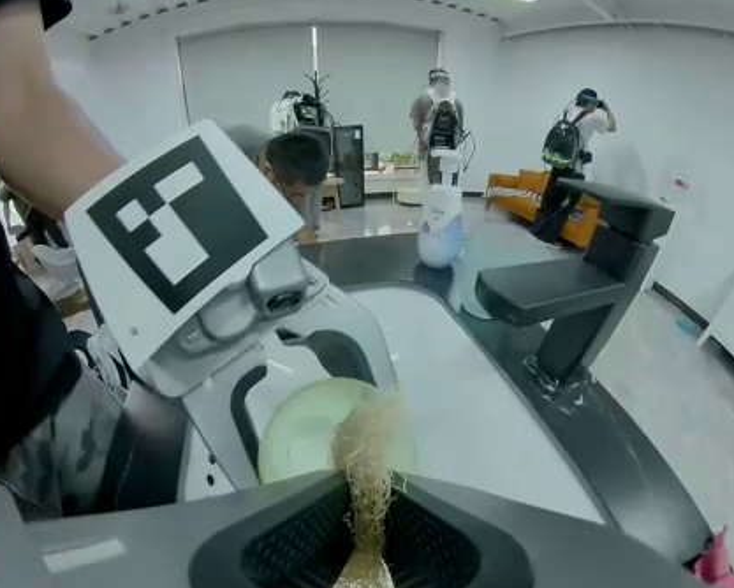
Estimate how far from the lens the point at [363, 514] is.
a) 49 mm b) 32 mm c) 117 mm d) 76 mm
d)
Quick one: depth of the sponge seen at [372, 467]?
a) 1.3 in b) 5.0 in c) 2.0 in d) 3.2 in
d)
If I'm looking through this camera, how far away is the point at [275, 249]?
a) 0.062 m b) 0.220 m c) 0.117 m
c)
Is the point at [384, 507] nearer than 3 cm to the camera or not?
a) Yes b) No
b)
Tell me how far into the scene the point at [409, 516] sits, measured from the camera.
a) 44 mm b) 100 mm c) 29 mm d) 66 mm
d)
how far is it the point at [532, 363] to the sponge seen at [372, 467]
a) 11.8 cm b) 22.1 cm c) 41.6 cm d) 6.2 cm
b)
